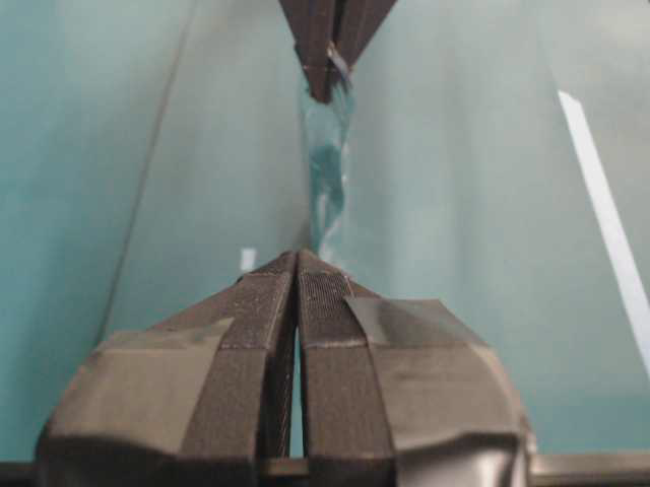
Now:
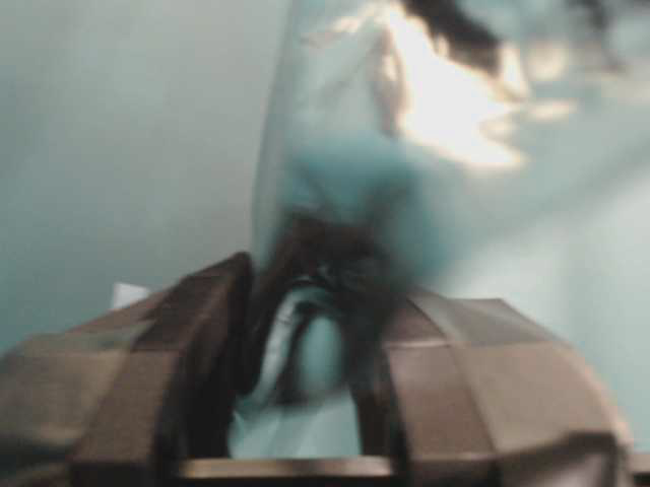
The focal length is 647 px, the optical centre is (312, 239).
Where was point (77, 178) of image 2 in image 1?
[208, 229]
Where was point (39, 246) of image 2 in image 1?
[197, 260]
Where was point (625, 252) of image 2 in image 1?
[484, 223]
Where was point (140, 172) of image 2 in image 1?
[236, 222]
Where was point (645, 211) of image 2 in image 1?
[496, 201]
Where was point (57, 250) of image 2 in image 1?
[205, 261]
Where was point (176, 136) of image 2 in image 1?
[250, 203]
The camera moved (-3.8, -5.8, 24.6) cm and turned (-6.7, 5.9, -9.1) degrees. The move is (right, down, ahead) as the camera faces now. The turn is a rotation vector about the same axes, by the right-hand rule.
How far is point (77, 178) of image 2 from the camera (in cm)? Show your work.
Match in image 1: (208, 229)
Lens distortion: small
With the camera's turn undone = (208, 229) rotated by (6.7, -5.9, 9.1) degrees = (146, 130)
Parallax in x = 146 - 77 = 69 px
Pixels from centre = 146 - 312 = -166 px
Depth = (focal length * move right - pixels from centre * move ahead) / parallax = (647 * (-3.8) - (-166) * 24.6) / 69 = (-2458.6 - (-4083.6)) / 69 = 1625 / 69 = 23.6 cm
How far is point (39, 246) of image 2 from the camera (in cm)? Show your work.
Match in image 1: (197, 260)
Lens distortion: small
With the camera's turn undone = (197, 260) rotated by (6.7, -5.9, 9.1) degrees = (130, 160)
Parallax in x = 130 - 39 = 91 px
Pixels from centre = 130 - 312 = -182 px
Depth = (focal length * move right - pixels from centre * move ahead) / parallax = (647 * (-3.8) - (-182) * 24.6) / 91 = (-2458.6 - (-4477.2)) / 91 = 2018.6 / 91 = 22.2 cm
